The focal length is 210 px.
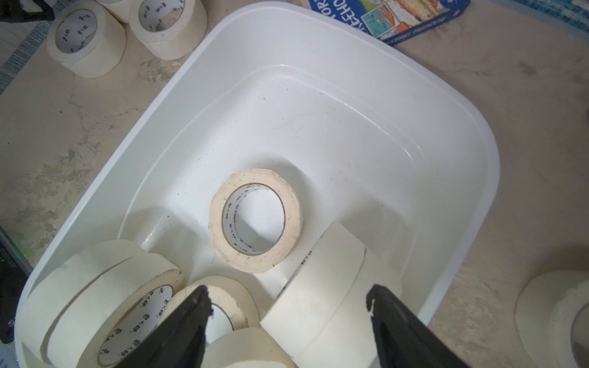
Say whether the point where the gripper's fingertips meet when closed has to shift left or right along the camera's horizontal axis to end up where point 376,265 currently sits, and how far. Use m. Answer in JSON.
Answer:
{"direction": "right", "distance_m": 0.072}

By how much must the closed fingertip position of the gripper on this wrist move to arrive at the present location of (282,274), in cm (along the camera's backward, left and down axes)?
(-17.8, 1.2, 6.4)

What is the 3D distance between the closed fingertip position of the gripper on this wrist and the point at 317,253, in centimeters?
7.2

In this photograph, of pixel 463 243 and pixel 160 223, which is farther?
pixel 160 223

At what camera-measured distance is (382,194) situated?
0.270 metres

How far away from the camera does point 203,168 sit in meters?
0.312

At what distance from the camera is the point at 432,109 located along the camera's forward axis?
0.212 meters

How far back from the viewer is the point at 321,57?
274 millimetres

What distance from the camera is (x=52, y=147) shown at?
36.5cm

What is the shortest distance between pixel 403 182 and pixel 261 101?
9.03 inches

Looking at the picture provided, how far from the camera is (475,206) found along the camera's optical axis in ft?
0.570

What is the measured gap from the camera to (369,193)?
0.895 feet

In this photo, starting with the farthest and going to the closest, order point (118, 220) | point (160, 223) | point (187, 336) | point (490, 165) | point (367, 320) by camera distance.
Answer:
point (160, 223) > point (118, 220) > point (490, 165) > point (367, 320) > point (187, 336)

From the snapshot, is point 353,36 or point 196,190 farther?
point 196,190

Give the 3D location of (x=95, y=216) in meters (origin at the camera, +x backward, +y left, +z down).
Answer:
(-0.239, 0.226, 0.037)

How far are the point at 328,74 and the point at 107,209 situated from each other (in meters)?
0.324

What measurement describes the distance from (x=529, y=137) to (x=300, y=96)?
29.8 cm

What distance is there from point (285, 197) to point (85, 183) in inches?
13.69

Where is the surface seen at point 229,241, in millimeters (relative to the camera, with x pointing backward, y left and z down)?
(-253, 75, 68)

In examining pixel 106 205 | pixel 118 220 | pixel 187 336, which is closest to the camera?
pixel 187 336

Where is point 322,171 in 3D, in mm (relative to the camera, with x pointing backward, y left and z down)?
(-286, -44, -14)

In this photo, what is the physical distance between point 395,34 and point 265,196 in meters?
0.275

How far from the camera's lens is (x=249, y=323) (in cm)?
23.5

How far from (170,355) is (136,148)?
239 mm

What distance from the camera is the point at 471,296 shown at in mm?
241

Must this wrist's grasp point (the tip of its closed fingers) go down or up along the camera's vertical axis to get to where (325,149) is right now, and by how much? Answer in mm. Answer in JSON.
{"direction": "up", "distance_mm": 93}

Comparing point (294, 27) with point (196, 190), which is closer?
point (294, 27)
